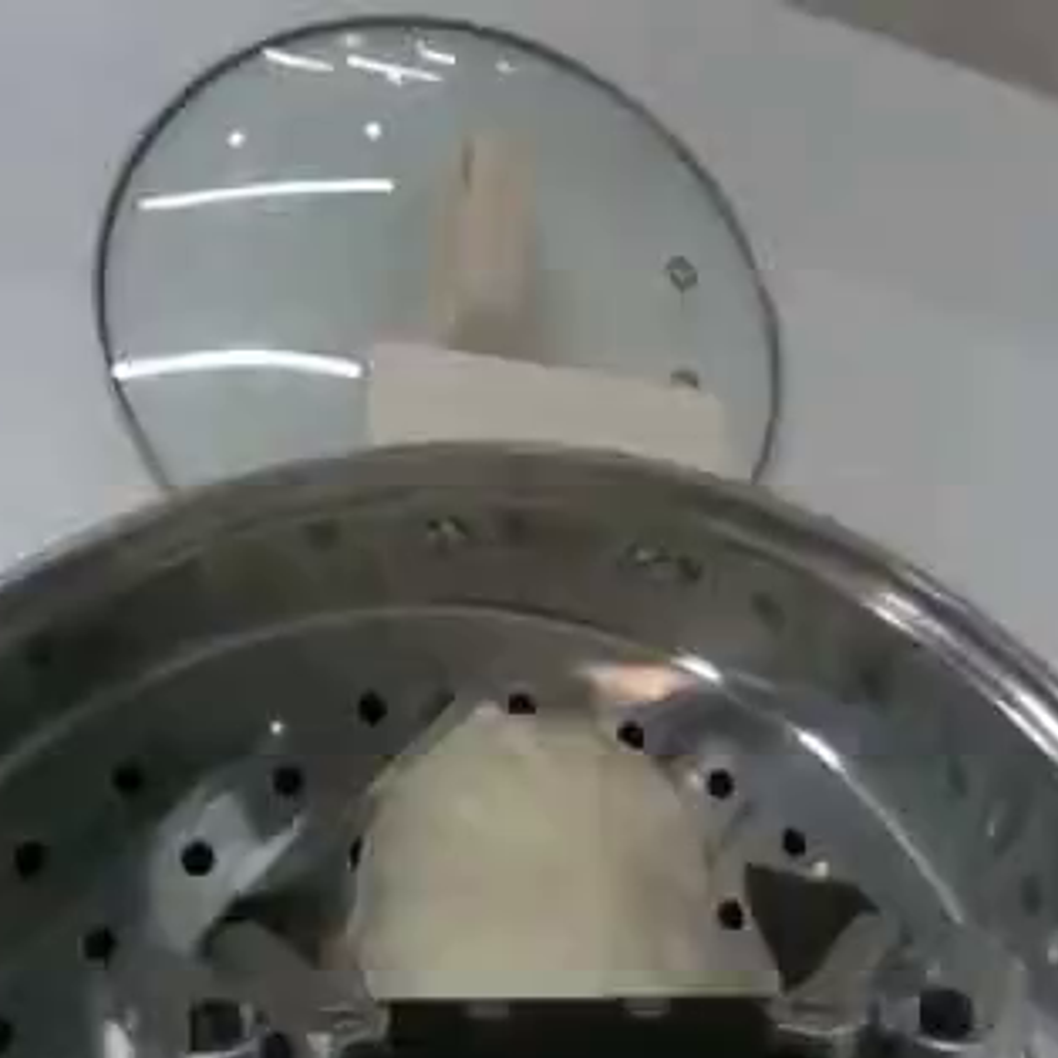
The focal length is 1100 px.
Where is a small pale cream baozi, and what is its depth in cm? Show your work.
Pixel: (534, 860)
Edges: (360, 851), (708, 847)
Size in pixels = √((708 − 360)² + (851 − 847)²) = 348 px
True size ≈ 6.6 cm
Depth = focal length × true size / size in pixels = 1100 × 6.6 / 348 = 20.9 cm
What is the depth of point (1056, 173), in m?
0.567
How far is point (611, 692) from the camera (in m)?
0.254
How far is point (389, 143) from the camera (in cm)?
46.6
